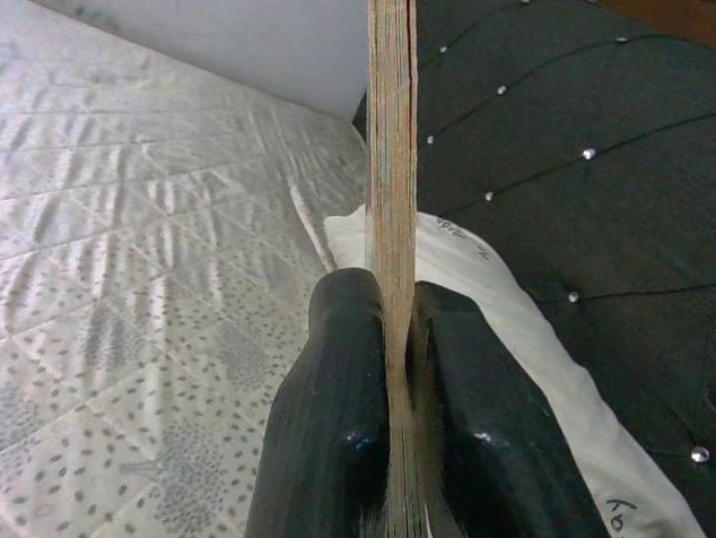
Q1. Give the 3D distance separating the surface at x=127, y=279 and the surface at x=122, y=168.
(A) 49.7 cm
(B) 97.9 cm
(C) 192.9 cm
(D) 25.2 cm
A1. D

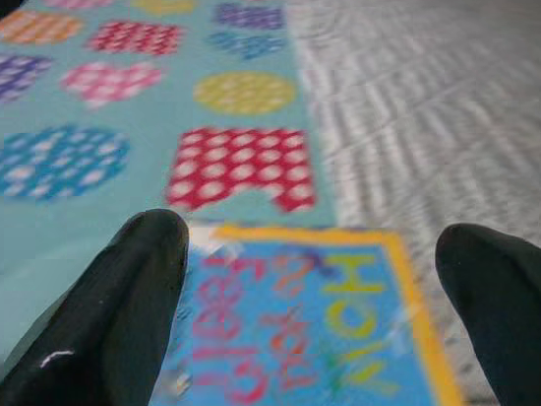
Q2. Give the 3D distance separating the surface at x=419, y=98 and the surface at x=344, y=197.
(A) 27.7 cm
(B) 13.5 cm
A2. A

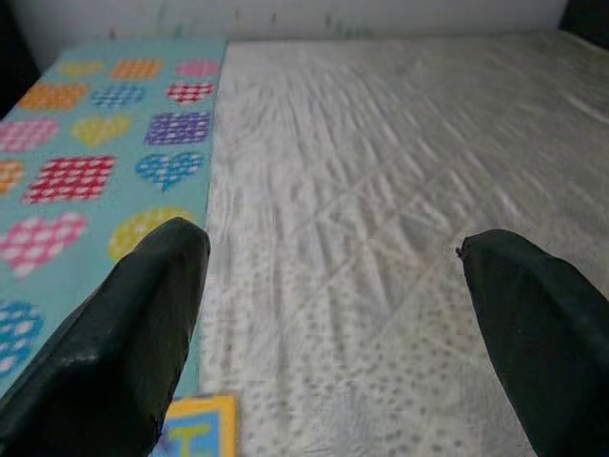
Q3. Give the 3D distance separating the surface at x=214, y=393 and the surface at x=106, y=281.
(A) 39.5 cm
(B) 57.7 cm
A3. A

